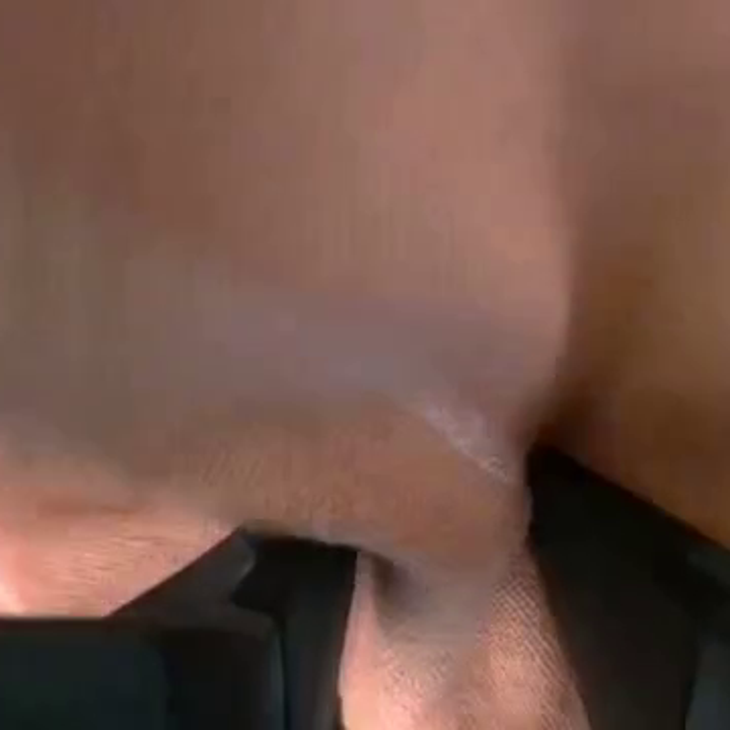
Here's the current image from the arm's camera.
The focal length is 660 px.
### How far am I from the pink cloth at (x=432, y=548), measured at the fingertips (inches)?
0.5 inches

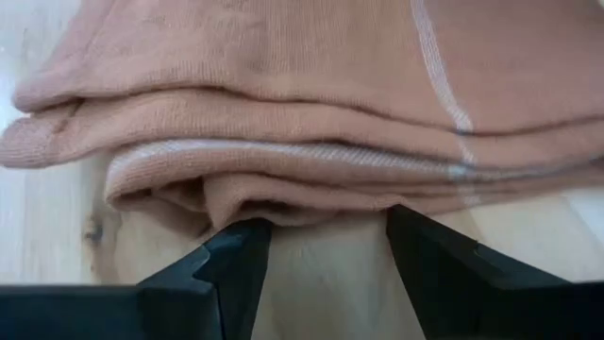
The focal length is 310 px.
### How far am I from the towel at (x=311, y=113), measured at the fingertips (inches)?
1.6 inches

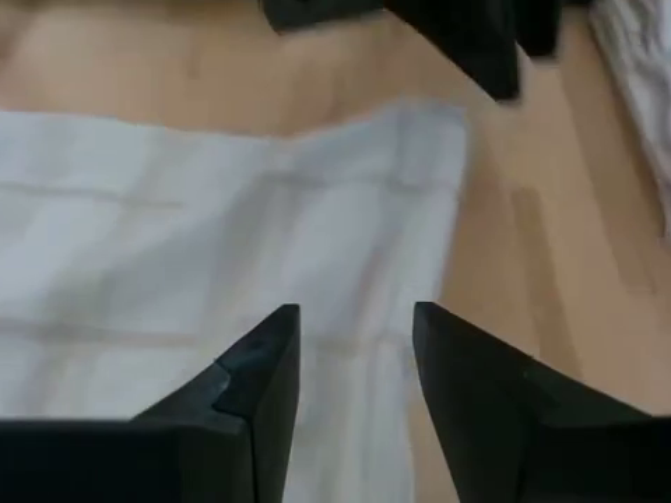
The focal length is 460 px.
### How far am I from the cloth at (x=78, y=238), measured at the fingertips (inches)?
6.3 inches

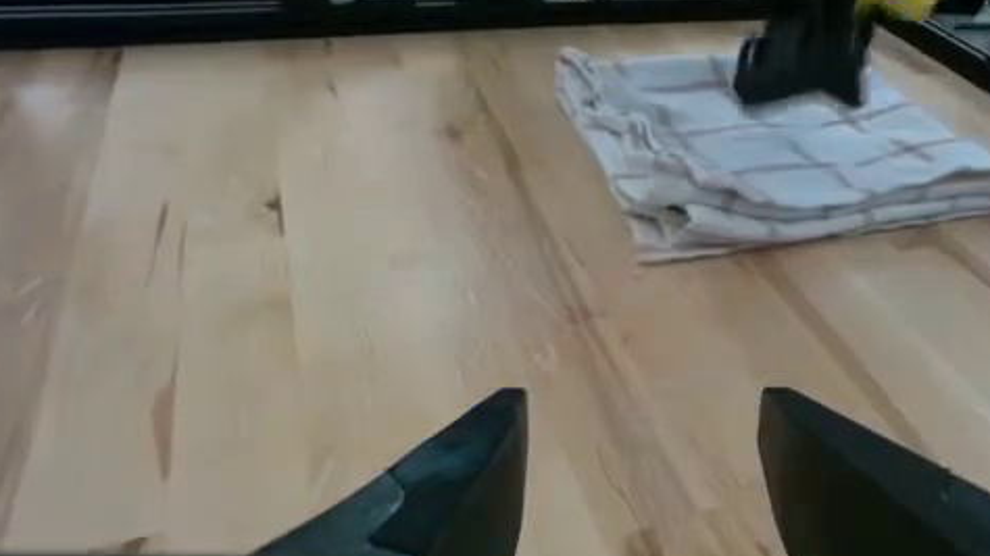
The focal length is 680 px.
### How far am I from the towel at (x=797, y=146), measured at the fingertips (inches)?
14.0 inches

